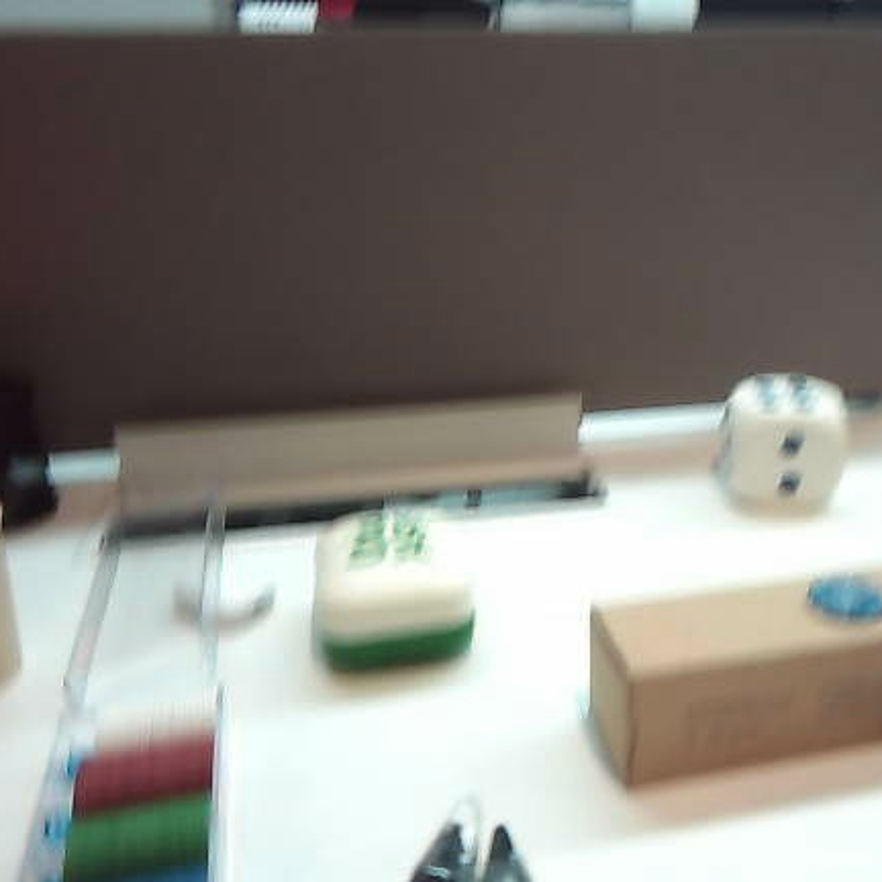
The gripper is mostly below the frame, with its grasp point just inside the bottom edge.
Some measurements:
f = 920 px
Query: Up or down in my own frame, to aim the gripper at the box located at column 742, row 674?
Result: down
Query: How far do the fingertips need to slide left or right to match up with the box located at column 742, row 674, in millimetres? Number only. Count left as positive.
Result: -89
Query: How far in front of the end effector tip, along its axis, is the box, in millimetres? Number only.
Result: 266
